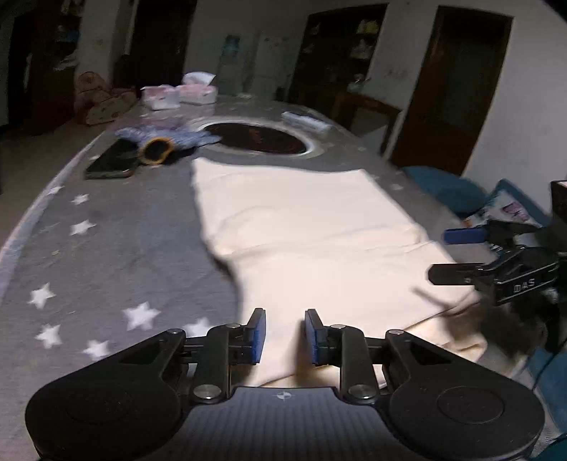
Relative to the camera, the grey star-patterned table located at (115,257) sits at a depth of 19.4 cm.
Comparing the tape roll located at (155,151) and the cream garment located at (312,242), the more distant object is the tape roll.
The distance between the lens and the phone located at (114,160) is 32.3 cm.
